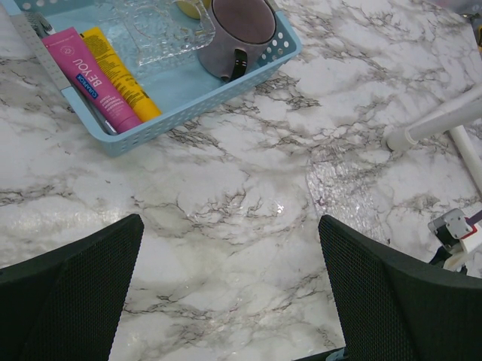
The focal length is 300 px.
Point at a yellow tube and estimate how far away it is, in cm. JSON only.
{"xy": [143, 105], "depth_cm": 34.7}
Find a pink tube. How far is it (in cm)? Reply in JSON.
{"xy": [65, 45], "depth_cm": 33.1}
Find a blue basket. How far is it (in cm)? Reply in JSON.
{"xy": [184, 92], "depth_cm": 40.7}
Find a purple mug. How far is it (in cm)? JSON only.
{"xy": [245, 24], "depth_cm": 36.2}
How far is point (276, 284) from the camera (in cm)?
39.7
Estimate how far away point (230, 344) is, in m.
0.357
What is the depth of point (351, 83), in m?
0.546
